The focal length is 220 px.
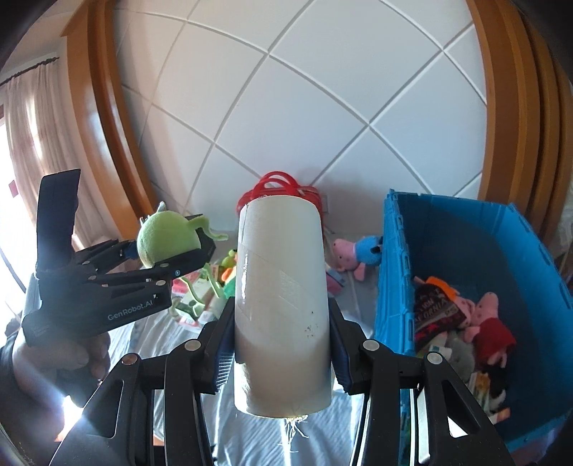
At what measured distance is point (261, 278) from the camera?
9.8 cm

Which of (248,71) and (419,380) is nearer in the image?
(419,380)

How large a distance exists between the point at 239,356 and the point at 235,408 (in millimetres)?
455

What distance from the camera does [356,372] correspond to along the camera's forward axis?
0.225ft

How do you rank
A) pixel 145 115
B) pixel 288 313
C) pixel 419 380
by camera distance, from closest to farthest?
pixel 419 380 < pixel 288 313 < pixel 145 115

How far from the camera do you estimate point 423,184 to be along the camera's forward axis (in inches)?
25.88

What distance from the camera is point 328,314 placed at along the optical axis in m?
0.102

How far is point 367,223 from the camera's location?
81.8 cm

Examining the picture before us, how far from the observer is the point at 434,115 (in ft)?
1.663

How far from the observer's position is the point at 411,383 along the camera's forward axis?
0.062 metres

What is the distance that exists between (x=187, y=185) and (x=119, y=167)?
371 mm

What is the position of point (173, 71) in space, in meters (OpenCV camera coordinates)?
(-0.452, -0.713, 0.615)

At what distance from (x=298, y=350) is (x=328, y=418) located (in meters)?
0.443

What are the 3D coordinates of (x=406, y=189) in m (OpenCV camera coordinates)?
(0.437, -0.201, 0.691)

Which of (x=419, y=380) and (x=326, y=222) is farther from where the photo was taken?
(x=326, y=222)

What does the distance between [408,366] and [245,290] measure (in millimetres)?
78

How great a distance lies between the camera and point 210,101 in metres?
0.681
